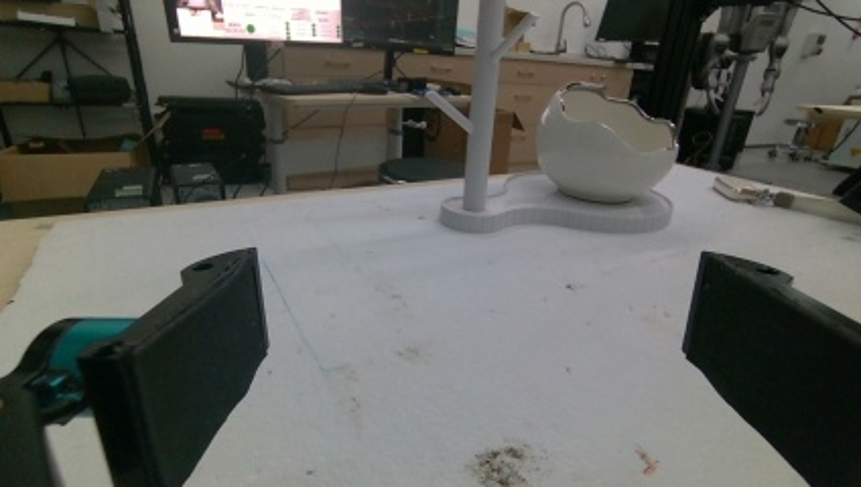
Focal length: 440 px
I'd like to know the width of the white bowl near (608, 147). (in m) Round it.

0.12 m.

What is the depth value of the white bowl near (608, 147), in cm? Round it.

39 cm.

